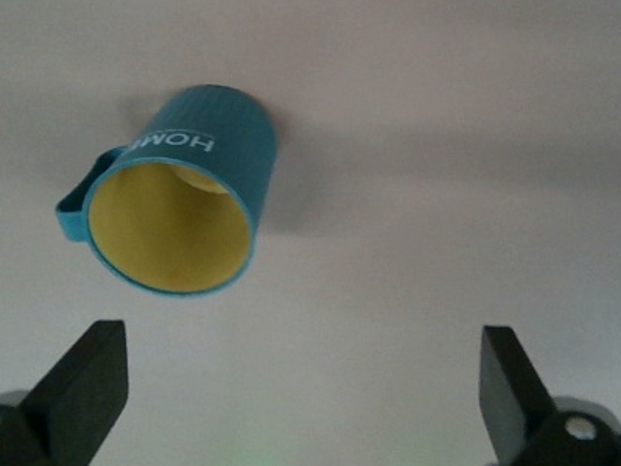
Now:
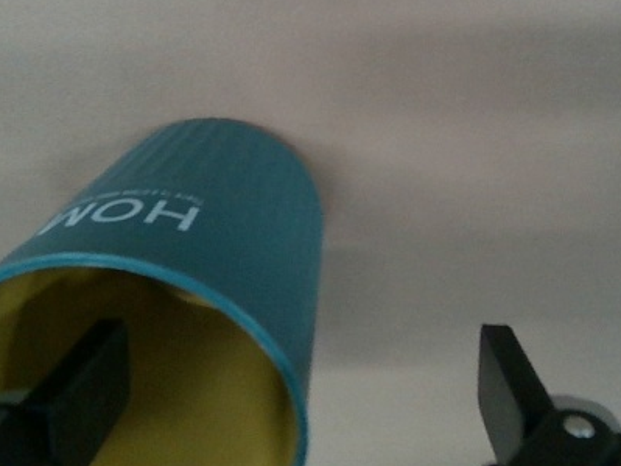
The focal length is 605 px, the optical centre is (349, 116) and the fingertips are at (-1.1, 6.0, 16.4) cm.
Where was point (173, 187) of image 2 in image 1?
[201, 129]
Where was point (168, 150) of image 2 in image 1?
[197, 105]
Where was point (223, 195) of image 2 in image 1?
[227, 137]
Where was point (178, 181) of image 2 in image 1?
[204, 126]
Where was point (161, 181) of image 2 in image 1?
[196, 125]
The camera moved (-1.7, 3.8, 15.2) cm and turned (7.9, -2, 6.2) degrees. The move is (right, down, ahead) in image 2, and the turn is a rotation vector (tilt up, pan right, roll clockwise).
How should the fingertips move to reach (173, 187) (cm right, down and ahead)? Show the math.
In image 1: (201, 129)
Lens distortion: small
Without the rotation = (201, 129) rotated by (-7.9, 2, -6.2) degrees = (228, 228)
Disparity in x = 228 − 173 = 55 px
Pixels from centre = 228 − 349 = -121 px
Depth = (focal length × move right − pixels from centre × move ahead) ÷ disparity = (605 × (-1.7) − (-121) × 15.2) ÷ 55 = (-1028.5 − (-1839.2)) ÷ 55 = 810.7 ÷ 55 = 14.7 cm
Right of the camera = (x − centre x) × depth ÷ focal length = (173 − 349) × 14.7 ÷ 605 = -4.3 cm
Down from the camera = (y − centre y) × depth ÷ focal length = (187 − 116) × 14.7 ÷ 605 = 1.7 cm
From the fingertips = (right, down, depth) − fingertips = (-4.3, 1.7, 14.7) − (-1.1, 6.0, 16.4) = (-3.2, -4.3, -1.7) cm
Between the fingers? no
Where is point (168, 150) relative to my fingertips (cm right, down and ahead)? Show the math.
In image 1: (197, 105)
Lens distortion: small
Without the rotation = (197, 105) rotated by (-7.9, 2, -6.2) degrees = (222, 204)
Disparity in x = 222 − 168 = 54 px
Pixels from centre = 222 − 349 = -127 px
Depth = (focal length × move right − pixels from centre × move ahead) ÷ disparity = (605 × (-1.7) − (-127) × 15.2) ÷ 54 = (-1028.5 − (-1930.4)) ÷ 54 = 901.9 ÷ 54 = 16.7 cm
Right of the camera = (x − centre x) × depth ÷ focal length = (168 − 349) × 16.7 ÷ 605 = -5.0 cm
Down from the camera = (y − centre y) × depth ÷ focal length = (150 − 116) × 16.7 ÷ 605 = 0.9 cm
From the fingertips = (right, down, depth) − fingertips = (-5.0, 0.9, 16.7) − (-1.1, 6.0, 16.4) = (-3.9, -5.1, 0.3) cm
Between the fingers? no
